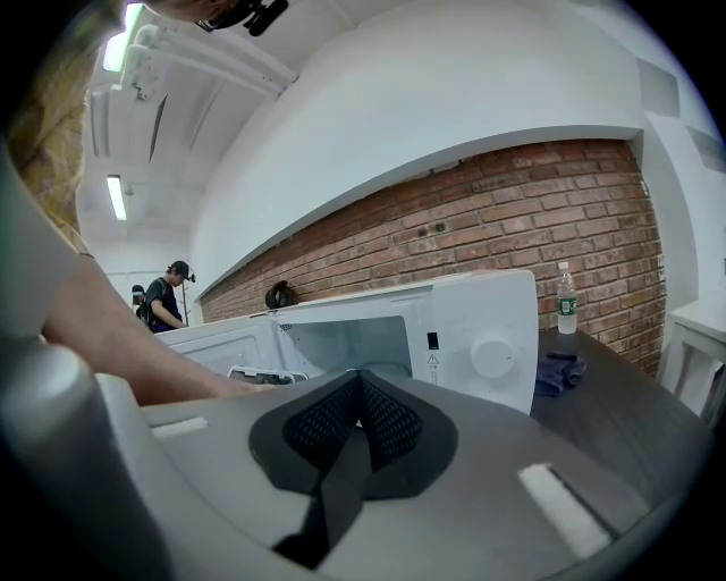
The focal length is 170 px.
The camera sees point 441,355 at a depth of 189 mm.
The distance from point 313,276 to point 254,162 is 1098 mm.
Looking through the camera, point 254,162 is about 1044 mm away.
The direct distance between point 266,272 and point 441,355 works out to 1369 mm.
